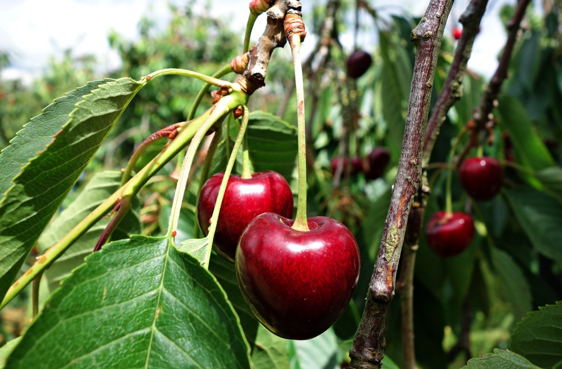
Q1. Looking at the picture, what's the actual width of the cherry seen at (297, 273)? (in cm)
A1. It measures about 2.6 cm.

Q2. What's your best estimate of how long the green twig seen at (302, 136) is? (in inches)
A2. My estimate is 1.6 in.

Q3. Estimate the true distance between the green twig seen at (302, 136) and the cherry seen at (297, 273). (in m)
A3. 0.028 m

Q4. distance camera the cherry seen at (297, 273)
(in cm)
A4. Approximately 12.5 cm.

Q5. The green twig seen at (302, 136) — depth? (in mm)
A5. Roughly 131 mm from the viewpoint.

